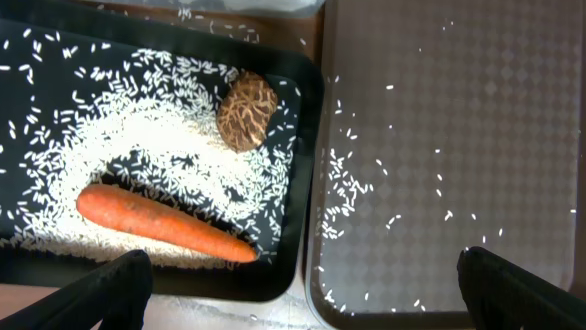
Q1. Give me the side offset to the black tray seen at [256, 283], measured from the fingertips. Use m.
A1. 0.04 to the left

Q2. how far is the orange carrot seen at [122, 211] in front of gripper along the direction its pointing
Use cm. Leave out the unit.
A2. 12

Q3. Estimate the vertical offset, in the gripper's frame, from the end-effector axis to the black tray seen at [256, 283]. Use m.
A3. 0.14 down

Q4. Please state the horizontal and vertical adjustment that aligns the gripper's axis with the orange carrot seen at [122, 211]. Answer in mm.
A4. 130 to the left, 68 down

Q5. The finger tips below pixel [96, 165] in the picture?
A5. yes

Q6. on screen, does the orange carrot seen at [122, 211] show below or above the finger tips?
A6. above

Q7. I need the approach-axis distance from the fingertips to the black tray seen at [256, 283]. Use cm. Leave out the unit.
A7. 12

